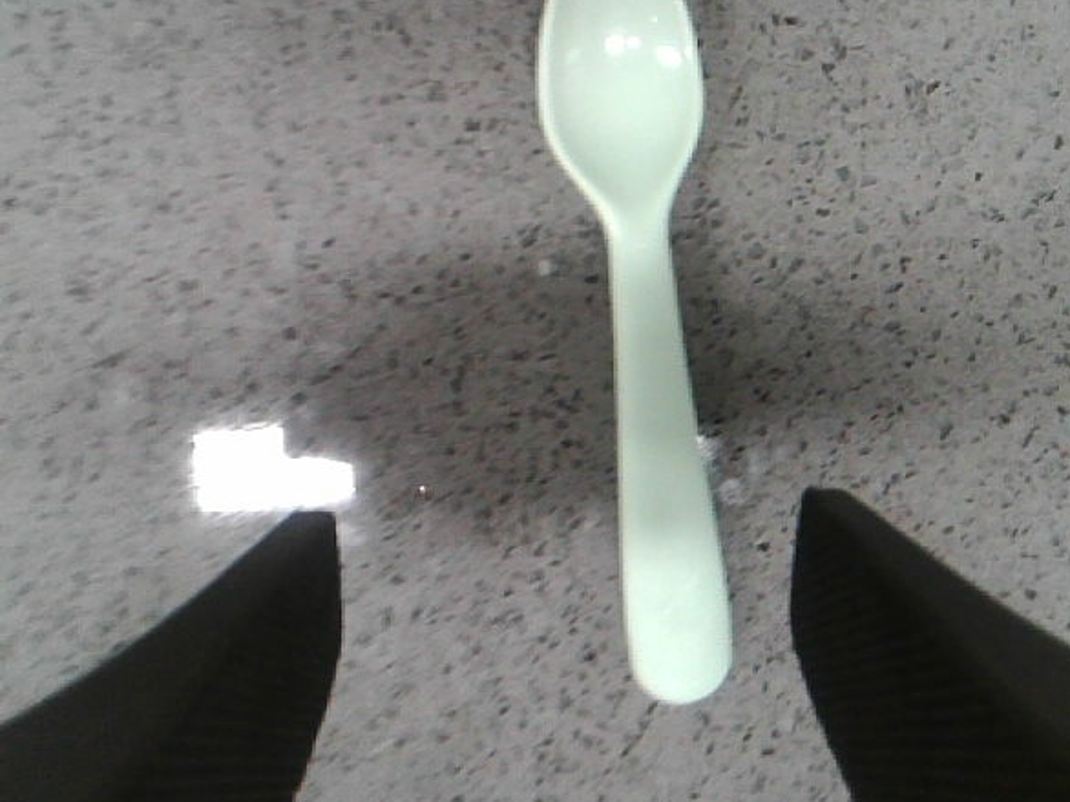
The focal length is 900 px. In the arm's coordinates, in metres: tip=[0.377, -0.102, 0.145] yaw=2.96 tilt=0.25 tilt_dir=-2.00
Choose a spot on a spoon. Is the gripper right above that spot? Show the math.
Spoon: pixel (643, 296)
Spot straight below the gripper: (538, 424)
Gap right in the image ≈ 0.021 m
Gap up in the image ≈ 0.029 m
Image right, in the arm's axes = (cos(yaw), sin(yaw)) = (cos(2.96), sin(2.96)) = (-0.984, 0.181)
Image up, in the arm's axes = (-sin(yaw), cos(yaw)) = (-0.181, -0.984)
Move = gap right × image right + gap up × image up = 0.021 × (-0.984, 0.181) + 0.029 × (-0.181, -0.984) = (-0.026, -0.025) m
New position = tip + move = (0.377, -0.102) + (-0.026, -0.025) = (0.351, -0.127) m
Length of the move = √((-0.026)² + (-0.025)²) = 0.036 m
Lined up (within 0.02 m)? 0.036 ≥ 0.02, so no
